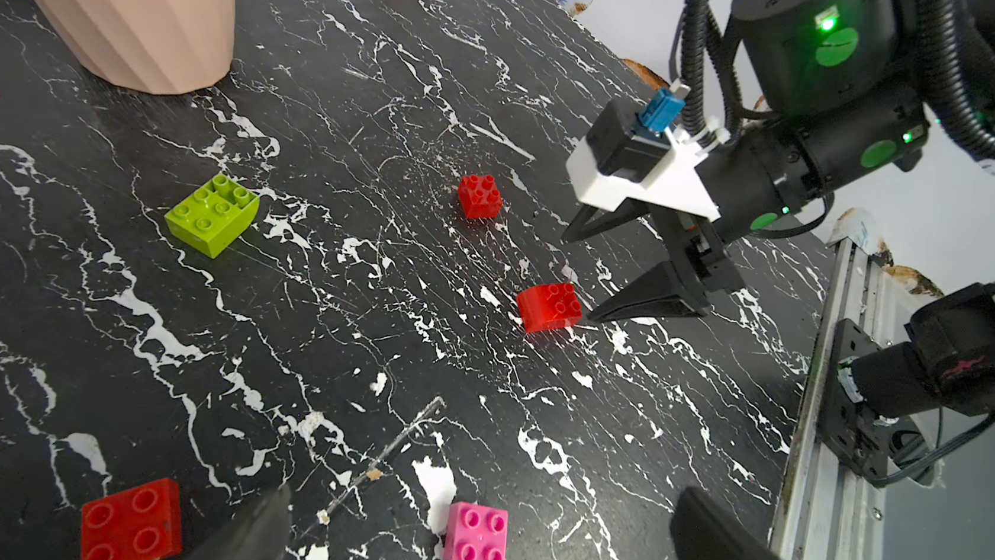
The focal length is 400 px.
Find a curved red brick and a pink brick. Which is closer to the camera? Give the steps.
Curved red brick: pixel (550, 306), depth ~ 31.6 cm
Pink brick: pixel (475, 539), depth ~ 22.8 cm
Depths: 22.8 < 31.6
Answer: pink brick
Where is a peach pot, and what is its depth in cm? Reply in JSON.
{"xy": [132, 12], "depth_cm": 25.6}
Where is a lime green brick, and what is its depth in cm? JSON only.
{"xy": [212, 215], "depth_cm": 26.5}
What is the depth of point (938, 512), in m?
0.400
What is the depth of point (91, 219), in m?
0.256
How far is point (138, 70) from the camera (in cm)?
29.0
